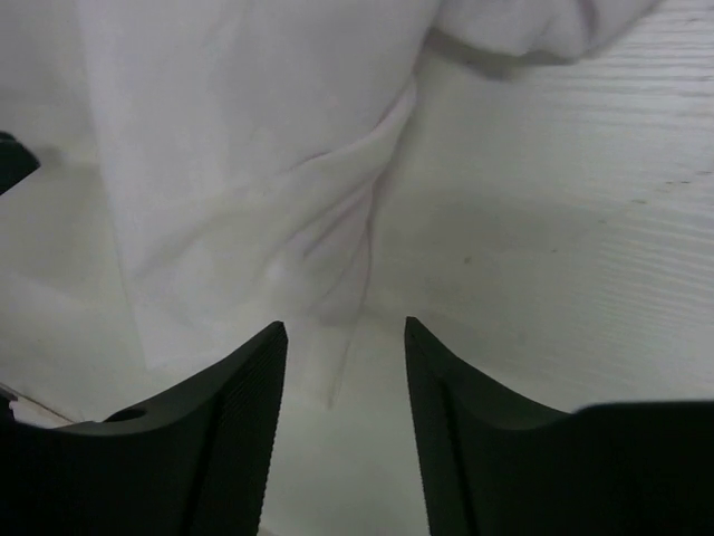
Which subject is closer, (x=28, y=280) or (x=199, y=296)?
(x=199, y=296)

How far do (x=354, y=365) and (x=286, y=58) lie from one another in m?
0.133

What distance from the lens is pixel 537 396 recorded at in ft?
0.534

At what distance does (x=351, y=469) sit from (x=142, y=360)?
0.143 meters

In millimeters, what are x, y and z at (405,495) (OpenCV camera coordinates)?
(21, 101, 198)

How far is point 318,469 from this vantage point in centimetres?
21.7

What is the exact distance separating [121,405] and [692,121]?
0.321 meters

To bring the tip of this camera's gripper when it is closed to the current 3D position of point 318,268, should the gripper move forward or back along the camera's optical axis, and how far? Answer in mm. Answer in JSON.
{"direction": "forward", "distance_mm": 44}

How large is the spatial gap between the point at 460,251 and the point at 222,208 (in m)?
0.114

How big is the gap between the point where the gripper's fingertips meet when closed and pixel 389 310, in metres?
0.037

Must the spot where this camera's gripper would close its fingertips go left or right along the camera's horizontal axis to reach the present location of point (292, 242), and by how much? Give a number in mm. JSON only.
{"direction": "left", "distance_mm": 24}

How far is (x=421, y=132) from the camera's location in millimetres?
161

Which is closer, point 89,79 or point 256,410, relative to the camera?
point 256,410

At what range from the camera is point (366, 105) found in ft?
0.550

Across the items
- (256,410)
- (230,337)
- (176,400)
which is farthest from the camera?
(230,337)

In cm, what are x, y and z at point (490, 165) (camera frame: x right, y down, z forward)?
(4.6, -3.7, 15.3)

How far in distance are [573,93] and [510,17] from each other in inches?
1.26

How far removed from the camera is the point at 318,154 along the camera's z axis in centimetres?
18.1

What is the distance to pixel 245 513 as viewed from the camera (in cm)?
9.7

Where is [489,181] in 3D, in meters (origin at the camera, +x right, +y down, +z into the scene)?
(0.046, -0.032, 0.154)

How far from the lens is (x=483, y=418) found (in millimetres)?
67

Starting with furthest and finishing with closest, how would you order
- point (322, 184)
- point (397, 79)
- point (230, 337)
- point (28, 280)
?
point (28, 280)
point (230, 337)
point (322, 184)
point (397, 79)

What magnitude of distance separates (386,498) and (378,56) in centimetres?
19.0

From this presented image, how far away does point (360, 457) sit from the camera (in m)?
0.204

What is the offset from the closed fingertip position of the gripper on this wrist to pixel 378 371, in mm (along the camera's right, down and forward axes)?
(14, 24, 41)

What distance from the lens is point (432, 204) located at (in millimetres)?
165

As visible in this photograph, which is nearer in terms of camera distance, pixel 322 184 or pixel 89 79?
pixel 322 184
